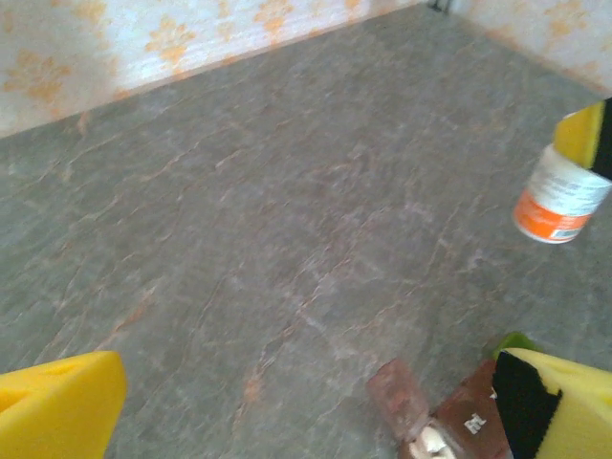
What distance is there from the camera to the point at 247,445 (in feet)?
0.73

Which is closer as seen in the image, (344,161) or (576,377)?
(576,377)

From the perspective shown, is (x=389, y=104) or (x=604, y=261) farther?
(x=389, y=104)

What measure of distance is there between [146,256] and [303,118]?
225 mm

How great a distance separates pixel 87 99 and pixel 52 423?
0.43 metres

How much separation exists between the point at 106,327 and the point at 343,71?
0.40 meters

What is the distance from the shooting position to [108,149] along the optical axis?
0.37 metres

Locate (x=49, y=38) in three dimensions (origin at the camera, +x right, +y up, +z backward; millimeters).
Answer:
(-240, 182, -354)

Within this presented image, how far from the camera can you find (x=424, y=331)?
0.898ft

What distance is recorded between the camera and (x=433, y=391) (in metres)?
0.25

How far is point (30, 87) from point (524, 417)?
0.47 m

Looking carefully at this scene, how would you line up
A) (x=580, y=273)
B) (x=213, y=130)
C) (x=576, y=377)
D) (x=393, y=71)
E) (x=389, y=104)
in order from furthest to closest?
(x=393, y=71), (x=389, y=104), (x=213, y=130), (x=580, y=273), (x=576, y=377)

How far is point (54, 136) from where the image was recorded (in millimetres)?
374

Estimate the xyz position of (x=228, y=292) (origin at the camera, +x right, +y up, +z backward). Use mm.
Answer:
(-55, -46, -283)

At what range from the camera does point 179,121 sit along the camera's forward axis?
1.309ft

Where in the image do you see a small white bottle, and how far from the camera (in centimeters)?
(559, 196), 23.1 centimeters

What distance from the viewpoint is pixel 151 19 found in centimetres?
39.9

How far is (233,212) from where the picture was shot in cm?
32.9
